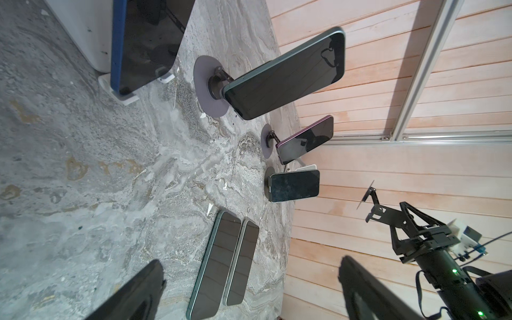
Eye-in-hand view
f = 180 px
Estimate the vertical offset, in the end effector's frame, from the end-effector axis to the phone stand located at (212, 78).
Up: 7.6 centimeters
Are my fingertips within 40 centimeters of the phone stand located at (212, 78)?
Yes
